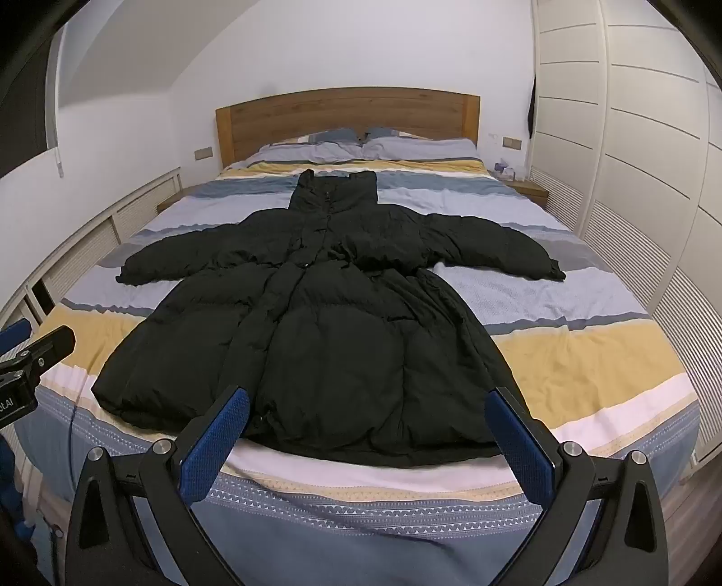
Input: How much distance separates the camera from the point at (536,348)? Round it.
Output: 37 centimetres.
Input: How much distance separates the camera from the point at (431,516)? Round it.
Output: 18 centimetres.
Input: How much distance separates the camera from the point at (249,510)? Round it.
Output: 19 centimetres.
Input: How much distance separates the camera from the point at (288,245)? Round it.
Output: 52 centimetres.
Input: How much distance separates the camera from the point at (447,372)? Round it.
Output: 29 centimetres.
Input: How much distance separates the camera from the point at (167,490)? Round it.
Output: 4 centimetres.
